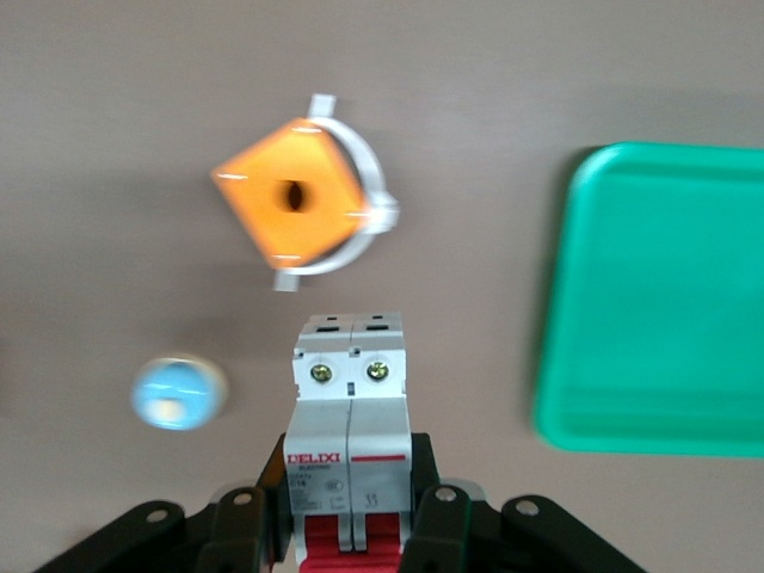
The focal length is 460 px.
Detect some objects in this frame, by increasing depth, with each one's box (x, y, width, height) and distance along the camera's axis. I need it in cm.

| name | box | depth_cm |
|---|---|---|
| orange and white part | [284, 313, 128, 260] | 12.9 |
| orange and white part | [211, 94, 188, 197] | 30.6 |
| blue round cap | [133, 358, 94, 73] | 37.1 |
| green plastic tray | [536, 143, 228, 314] | 40.9 |

